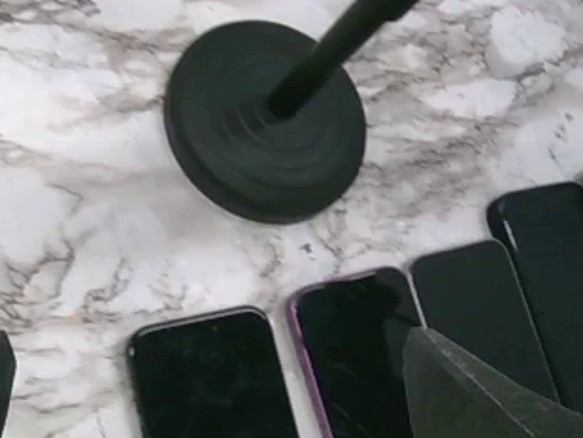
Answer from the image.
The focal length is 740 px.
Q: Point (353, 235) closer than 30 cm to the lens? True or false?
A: False
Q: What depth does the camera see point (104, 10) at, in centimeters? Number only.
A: 38.1
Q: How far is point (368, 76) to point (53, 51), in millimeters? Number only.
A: 180
